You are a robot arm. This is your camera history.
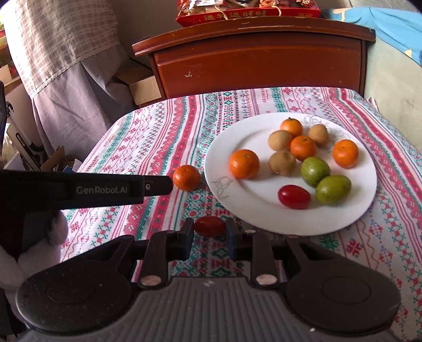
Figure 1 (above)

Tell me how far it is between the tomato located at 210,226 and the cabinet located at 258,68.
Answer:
0.318 m
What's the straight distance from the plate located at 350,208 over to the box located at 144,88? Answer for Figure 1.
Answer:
0.555 m
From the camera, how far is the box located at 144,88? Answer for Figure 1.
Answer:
0.501 m
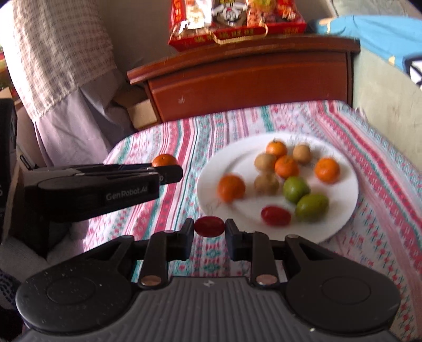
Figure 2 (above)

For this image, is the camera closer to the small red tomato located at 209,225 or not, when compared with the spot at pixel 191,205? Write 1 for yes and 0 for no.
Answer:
1
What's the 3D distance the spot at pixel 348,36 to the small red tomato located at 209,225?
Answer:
0.440 m
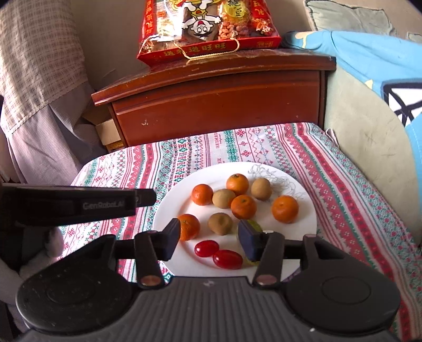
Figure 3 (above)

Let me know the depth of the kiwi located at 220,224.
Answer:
0.214 m
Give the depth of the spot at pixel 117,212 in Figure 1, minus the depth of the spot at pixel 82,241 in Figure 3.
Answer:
-0.035 m
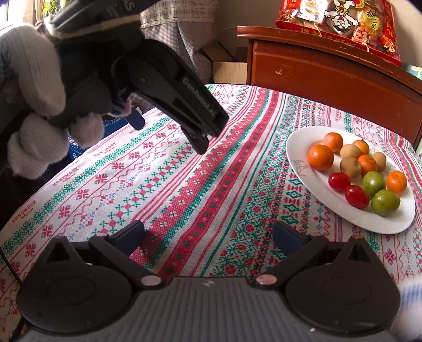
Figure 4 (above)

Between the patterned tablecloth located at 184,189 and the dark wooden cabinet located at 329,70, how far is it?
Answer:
0.364 m
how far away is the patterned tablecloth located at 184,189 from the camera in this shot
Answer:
0.191 m
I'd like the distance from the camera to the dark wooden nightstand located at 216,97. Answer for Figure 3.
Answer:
0.346 m
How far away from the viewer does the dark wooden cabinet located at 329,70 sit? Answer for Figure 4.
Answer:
0.295 m
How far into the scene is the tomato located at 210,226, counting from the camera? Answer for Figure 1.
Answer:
0.139 m
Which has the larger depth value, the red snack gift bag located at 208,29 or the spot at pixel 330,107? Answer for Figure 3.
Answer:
The red snack gift bag located at 208,29
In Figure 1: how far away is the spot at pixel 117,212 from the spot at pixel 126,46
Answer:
0.763 m
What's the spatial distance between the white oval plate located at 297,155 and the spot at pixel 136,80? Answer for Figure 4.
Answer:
0.187 m
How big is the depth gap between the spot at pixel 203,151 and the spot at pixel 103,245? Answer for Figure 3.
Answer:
0.297 m
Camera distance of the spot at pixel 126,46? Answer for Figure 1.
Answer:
0.635 m
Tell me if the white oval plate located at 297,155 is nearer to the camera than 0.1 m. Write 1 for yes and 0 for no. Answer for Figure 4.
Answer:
0
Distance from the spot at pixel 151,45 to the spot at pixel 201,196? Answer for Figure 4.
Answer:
0.135 m
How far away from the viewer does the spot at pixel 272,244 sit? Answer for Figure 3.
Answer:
0.080 m
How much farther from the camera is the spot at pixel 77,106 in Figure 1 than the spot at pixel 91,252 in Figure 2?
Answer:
0.381 m
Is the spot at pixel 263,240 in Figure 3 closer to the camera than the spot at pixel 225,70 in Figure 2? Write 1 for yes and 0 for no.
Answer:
1
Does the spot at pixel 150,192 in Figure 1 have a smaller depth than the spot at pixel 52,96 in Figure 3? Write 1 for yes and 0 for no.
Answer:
1
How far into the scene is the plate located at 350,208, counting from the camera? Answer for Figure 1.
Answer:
0.143 m
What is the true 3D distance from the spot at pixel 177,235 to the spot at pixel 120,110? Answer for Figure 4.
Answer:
0.109 m
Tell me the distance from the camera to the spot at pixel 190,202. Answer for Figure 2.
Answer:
0.254 m
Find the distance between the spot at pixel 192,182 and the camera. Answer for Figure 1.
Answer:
0.210 m
